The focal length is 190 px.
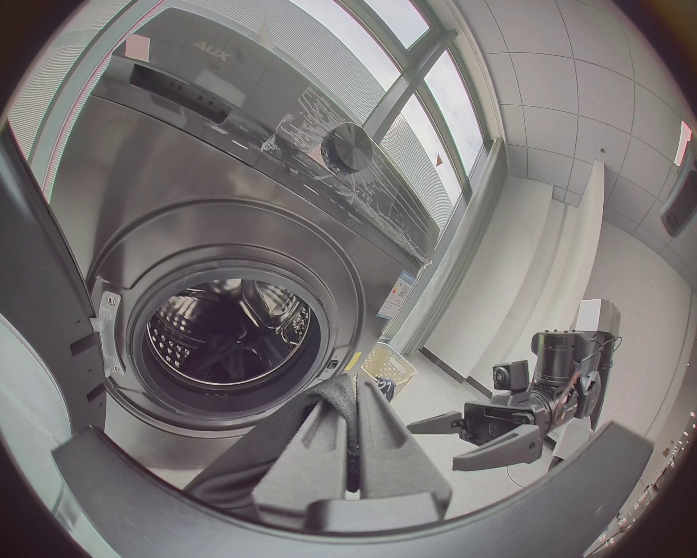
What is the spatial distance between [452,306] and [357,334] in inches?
89.62

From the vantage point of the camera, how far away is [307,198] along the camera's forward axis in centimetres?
20.4

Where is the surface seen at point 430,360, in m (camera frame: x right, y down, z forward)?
(1.075, 1.068, 2.234)

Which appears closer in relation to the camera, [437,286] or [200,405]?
[200,405]

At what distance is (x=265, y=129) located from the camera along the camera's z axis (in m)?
0.141

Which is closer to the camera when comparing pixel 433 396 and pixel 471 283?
pixel 433 396

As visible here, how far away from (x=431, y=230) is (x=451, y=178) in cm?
181.2

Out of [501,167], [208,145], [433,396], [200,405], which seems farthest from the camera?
[501,167]

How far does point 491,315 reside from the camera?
1.898 metres

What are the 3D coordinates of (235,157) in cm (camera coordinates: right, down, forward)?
(-10.7, -11.6, 14.3)

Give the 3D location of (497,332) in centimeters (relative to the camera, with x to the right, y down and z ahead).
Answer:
(187.0, 68.0, 192.7)

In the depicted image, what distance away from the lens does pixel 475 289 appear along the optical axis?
2.076m

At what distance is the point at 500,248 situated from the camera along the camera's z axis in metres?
1.951

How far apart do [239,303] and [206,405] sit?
0.298 meters

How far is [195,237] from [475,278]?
261.7cm

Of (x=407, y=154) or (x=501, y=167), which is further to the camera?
(x=501, y=167)

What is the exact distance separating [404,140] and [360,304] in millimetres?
1358

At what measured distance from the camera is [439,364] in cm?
215.3

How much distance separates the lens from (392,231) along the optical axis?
29.3 cm

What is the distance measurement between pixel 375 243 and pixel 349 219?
0.221ft

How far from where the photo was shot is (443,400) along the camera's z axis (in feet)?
4.485

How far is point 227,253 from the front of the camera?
187 millimetres

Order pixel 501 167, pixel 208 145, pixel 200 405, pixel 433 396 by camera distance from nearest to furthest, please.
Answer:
1. pixel 208 145
2. pixel 200 405
3. pixel 433 396
4. pixel 501 167
